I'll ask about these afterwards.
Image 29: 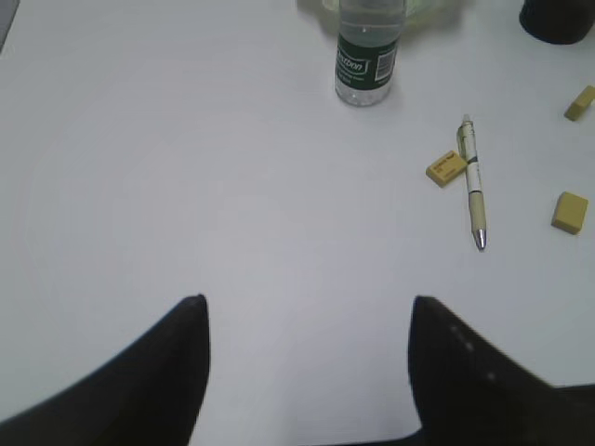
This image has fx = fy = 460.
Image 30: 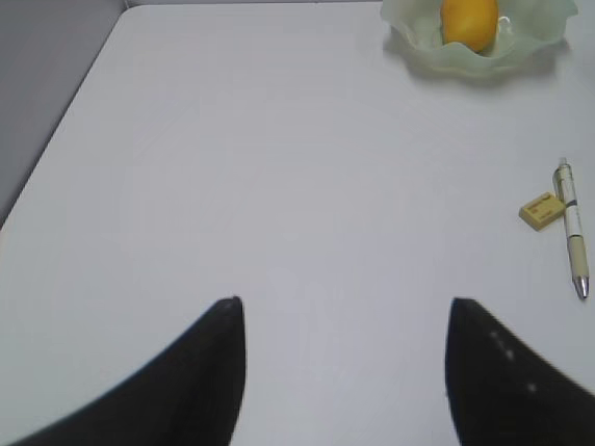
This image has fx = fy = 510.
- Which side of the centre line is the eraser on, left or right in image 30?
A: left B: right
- B: right
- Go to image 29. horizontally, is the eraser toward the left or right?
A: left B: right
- B: right
